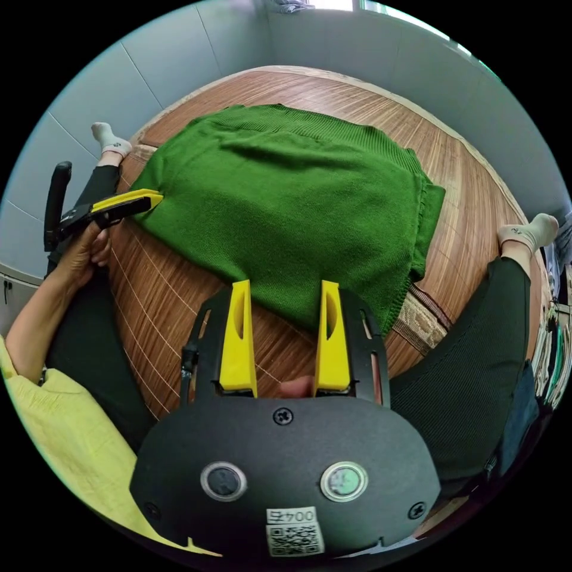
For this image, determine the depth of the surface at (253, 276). About 16.9cm.
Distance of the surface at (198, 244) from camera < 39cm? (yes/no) Yes.
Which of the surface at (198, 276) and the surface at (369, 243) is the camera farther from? The surface at (198, 276).
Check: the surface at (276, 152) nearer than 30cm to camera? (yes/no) Yes.
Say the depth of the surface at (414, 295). About 17.2cm.
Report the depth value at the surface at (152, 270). About 19.8cm.
